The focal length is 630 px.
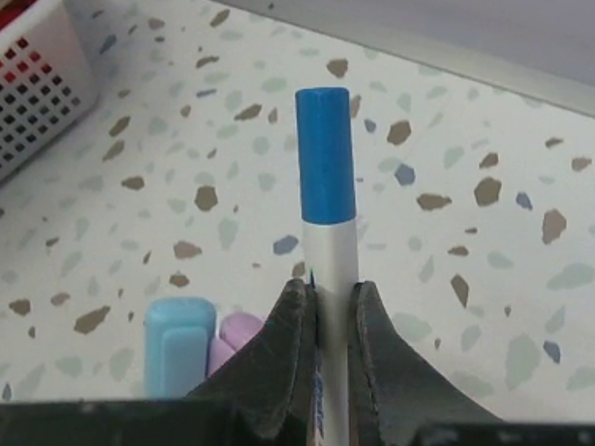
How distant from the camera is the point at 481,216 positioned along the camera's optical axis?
335 mm

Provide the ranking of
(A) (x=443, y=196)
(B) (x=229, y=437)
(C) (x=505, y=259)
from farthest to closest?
(A) (x=443, y=196), (C) (x=505, y=259), (B) (x=229, y=437)

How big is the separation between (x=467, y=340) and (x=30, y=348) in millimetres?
263

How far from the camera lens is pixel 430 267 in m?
0.330

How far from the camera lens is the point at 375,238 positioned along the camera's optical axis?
0.350 meters

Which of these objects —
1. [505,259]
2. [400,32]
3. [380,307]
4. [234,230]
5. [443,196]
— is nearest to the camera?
[380,307]

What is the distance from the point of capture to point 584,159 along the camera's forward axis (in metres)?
0.332

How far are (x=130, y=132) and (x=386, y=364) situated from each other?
405 millimetres

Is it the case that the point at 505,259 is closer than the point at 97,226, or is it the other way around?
the point at 505,259

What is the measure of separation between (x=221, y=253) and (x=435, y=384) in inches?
11.90

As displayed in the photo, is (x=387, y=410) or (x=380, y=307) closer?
(x=387, y=410)

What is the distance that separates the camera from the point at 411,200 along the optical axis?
13.97 inches

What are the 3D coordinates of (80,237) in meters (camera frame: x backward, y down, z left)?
(-0.427, 0.010, 0.145)

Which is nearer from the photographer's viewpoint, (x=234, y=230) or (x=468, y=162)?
(x=468, y=162)

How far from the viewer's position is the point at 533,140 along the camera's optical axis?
34.8 centimetres

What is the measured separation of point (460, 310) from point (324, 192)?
202mm

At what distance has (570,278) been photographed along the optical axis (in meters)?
0.301

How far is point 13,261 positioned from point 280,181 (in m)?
0.194

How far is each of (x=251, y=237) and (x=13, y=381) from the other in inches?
6.55

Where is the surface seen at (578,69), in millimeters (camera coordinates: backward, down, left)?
(-375, -95, -174)

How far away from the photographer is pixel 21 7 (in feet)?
1.353

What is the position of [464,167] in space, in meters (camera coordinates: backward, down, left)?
(-0.355, -0.032, -0.096)

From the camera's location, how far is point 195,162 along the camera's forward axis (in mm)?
427
